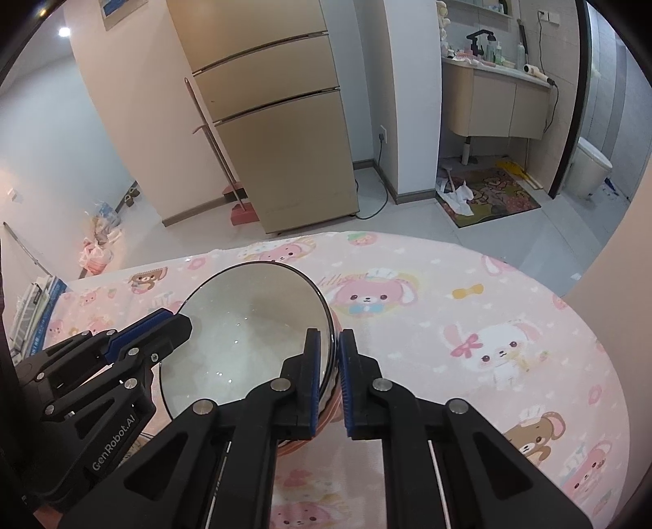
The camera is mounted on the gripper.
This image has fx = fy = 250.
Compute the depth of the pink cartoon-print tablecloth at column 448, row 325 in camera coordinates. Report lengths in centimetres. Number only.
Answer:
19.5
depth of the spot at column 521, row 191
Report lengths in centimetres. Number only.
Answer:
126.4
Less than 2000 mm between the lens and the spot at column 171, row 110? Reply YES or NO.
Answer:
YES.
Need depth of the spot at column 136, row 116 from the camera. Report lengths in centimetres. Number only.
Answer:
96.1
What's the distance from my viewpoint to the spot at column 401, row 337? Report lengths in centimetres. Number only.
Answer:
19.9
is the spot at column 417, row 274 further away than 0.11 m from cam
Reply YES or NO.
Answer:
YES.
